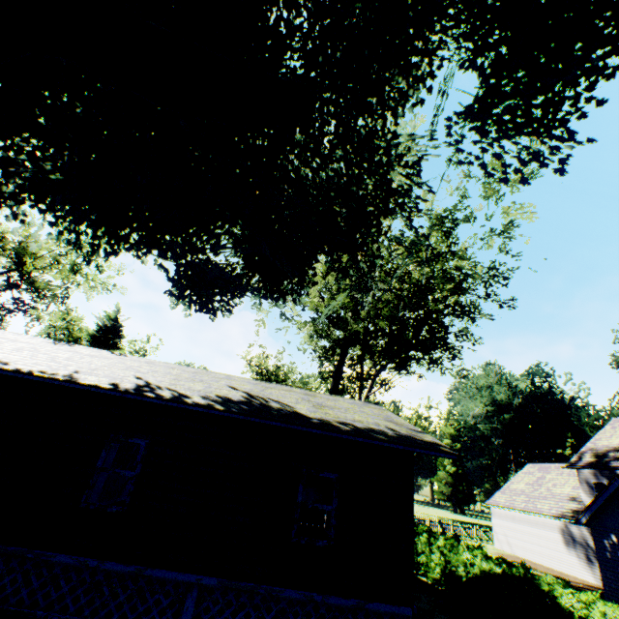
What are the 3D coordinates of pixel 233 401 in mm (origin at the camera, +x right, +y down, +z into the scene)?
(-2056, 2502, 8383)

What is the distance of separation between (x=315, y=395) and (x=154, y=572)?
25.2 ft

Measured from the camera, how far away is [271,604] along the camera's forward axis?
7.00m

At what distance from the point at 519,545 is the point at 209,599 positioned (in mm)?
30954

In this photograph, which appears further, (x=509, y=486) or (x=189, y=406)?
(x=509, y=486)

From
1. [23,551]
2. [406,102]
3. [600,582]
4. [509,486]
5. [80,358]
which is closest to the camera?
[23,551]

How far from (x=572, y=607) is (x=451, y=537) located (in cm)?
645

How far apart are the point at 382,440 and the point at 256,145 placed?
374 inches

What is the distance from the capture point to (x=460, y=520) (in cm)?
5497

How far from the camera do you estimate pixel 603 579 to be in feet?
51.0

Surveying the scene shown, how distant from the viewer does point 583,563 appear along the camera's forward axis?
69.3 feet

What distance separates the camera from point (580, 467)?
22203 mm

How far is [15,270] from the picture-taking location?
24266 mm

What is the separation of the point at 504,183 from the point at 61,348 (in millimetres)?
14907

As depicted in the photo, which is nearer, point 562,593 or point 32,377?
point 32,377

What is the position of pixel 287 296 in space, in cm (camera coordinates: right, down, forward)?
(-99, -59, 1405)

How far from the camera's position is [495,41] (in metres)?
6.71

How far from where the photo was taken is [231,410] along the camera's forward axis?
7352mm

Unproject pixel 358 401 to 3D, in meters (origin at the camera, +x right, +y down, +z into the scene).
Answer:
(2.18, 4.13, 13.84)

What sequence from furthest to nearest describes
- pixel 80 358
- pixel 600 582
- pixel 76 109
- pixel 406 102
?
pixel 600 582
pixel 406 102
pixel 80 358
pixel 76 109

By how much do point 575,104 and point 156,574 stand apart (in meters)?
14.4

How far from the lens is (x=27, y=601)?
21.2ft

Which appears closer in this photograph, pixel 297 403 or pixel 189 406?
pixel 189 406
